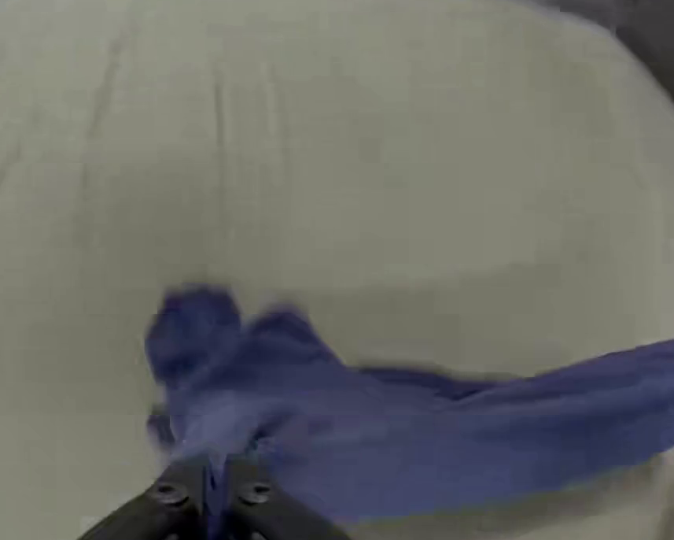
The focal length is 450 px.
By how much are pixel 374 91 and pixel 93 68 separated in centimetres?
39.9

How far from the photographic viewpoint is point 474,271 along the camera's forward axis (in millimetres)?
482

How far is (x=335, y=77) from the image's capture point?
0.601 meters

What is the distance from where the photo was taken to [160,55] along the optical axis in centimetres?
55.7

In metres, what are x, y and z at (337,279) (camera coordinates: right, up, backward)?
(0.000, -0.009, -0.436)

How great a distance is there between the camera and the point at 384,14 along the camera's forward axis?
740 mm

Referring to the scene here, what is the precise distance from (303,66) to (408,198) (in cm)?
25.6

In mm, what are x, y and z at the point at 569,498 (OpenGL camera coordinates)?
(245, -219, -384)

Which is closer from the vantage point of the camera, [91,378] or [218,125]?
[91,378]

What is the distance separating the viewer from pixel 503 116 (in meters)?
0.646

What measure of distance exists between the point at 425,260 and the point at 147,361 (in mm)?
294

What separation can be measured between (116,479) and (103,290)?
17.3 centimetres

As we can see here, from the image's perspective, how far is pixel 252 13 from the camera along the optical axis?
0.656 metres

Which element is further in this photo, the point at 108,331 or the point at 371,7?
the point at 371,7

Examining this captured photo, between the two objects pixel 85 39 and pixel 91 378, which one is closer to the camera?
pixel 91 378

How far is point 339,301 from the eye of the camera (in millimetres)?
425

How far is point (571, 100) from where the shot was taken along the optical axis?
0.736m

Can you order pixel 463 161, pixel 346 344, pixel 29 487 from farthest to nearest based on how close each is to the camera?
pixel 463 161, pixel 346 344, pixel 29 487

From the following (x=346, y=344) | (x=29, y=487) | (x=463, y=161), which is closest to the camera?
(x=29, y=487)

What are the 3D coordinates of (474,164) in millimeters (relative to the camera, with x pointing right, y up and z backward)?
(184, 134, -569)

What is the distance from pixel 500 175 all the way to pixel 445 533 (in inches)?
16.78

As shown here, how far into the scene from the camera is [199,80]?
1.778 ft

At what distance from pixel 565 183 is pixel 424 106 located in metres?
0.230
